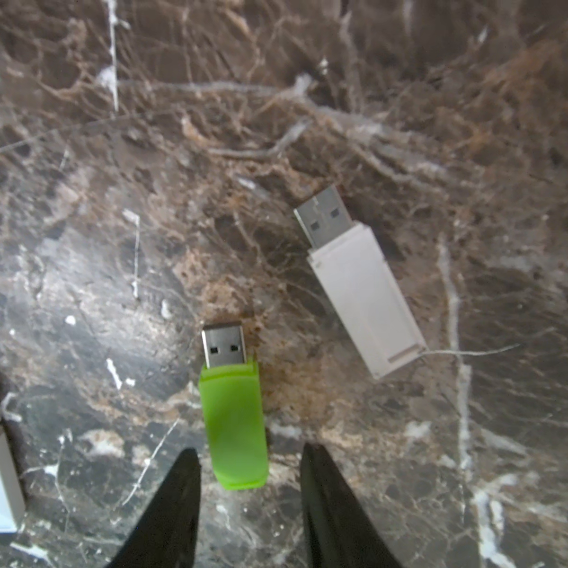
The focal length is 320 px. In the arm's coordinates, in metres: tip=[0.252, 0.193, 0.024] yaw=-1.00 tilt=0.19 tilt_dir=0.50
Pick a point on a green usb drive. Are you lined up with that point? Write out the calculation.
Green usb drive: at (230, 375)
Spot straight below the gripper: (253, 447)
Gap right in the picture ≈ -0.007 m
Gap up in the picture ≈ 0.025 m
Picture right, in the arm's axes = (cos(yaw), sin(yaw)) = (cos(-1.00), sin(-1.00)) = (0.540, -0.841)
Picture up, in the arm's axes = (-sin(yaw), cos(yaw)) = (0.841, 0.540)
Move = gap right * picture right + gap up * picture up = -0.007 * (0.540, -0.841) + 0.025 * (0.841, 0.540) = (0.017, 0.019) m
Goal = tip + move = (0.252, 0.193) + (0.017, 0.019) = (0.269, 0.212) m
Distance to move = sqrt(0.017^2 + 0.019^2) = 0.025 m
Lined up (within 0.02 m)? 0.025 >= 0.02, so no
